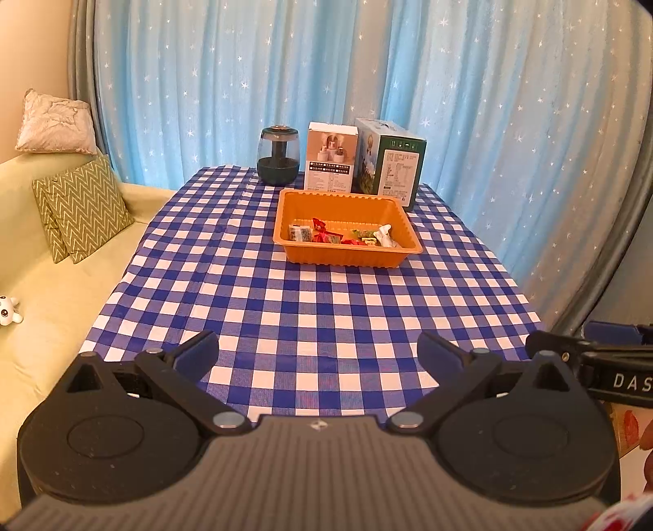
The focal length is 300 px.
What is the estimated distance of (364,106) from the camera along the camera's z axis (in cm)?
90.7

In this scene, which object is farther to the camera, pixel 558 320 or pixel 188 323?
pixel 558 320

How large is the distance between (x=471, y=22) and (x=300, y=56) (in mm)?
624

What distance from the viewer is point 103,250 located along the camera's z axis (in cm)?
94.0

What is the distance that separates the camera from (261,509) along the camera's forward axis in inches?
1.42

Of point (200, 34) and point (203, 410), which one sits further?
point (200, 34)

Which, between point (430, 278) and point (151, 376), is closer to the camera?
point (151, 376)

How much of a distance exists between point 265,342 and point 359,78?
2.832 feet

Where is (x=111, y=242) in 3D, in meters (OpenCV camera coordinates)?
(-0.806, -0.065, 0.989)

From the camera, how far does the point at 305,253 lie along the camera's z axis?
541 mm

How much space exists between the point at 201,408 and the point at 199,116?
1284 millimetres

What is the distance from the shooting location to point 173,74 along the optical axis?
101.3 centimetres

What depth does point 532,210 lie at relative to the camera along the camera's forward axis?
1014 millimetres

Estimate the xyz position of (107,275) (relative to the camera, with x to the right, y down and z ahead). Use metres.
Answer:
(-0.703, 0.053, 0.841)

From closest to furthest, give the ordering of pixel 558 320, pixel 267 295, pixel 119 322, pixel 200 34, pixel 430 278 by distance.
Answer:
pixel 119 322 → pixel 267 295 → pixel 430 278 → pixel 200 34 → pixel 558 320

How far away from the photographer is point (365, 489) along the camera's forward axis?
4.1cm

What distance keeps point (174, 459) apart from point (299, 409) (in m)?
0.297

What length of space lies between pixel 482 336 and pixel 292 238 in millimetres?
392

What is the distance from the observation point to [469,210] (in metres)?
1.090

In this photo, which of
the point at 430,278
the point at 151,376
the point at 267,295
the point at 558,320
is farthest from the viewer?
the point at 558,320

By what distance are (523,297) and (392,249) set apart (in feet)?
1.027

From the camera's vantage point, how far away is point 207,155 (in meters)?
1.187

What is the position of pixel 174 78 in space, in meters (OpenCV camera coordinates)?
(-0.612, -0.766, 1.022)
